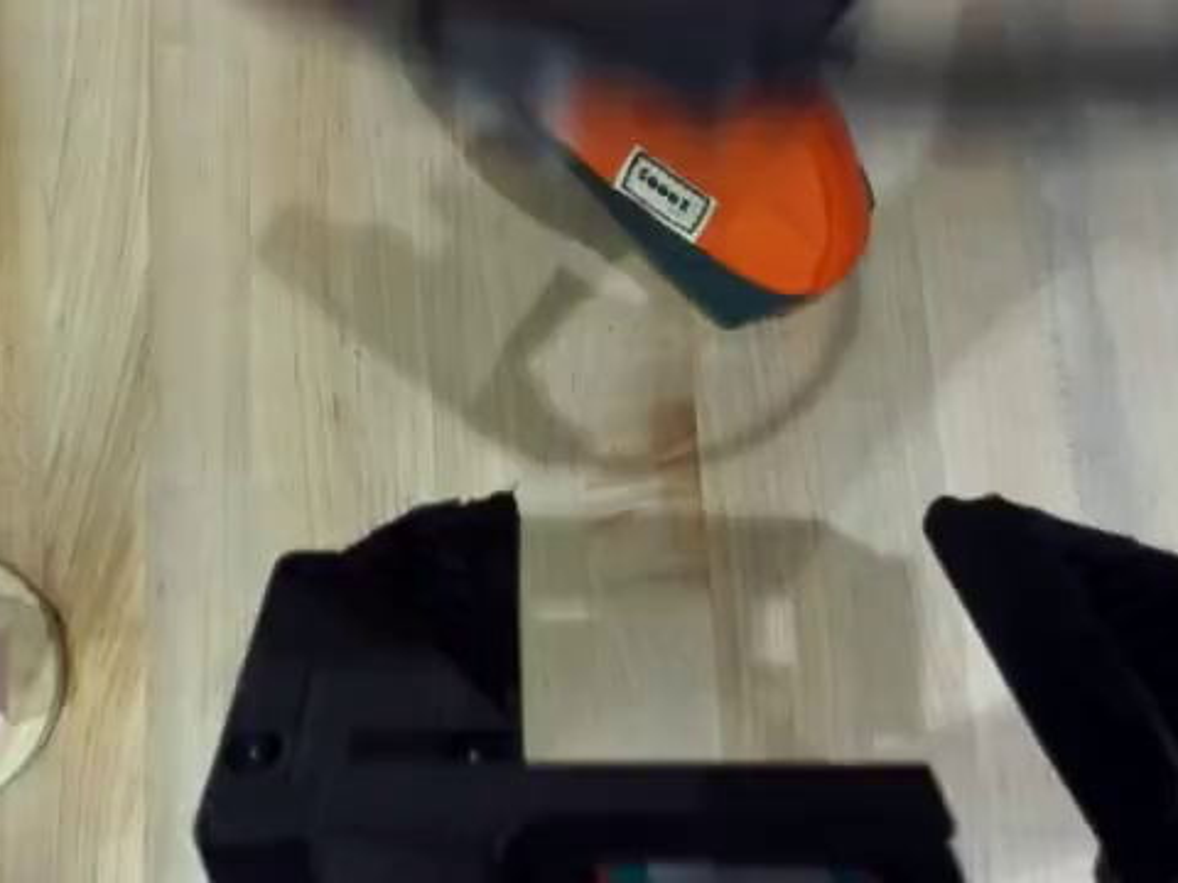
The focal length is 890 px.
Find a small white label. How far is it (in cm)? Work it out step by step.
Pixel: (654, 185)
Endpoints: (624, 166), (705, 222)
Apparent size = sqrt((705 - 624)**2 + (222 - 166)**2) = 98 px
Actual size ~ 3.6 cm
Distance = focal length * actual size / apparent size = 890 * 3.6 / 98 = 32.7 cm
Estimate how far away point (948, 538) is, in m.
0.205
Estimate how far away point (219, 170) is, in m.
0.389
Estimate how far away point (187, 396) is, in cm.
37.7
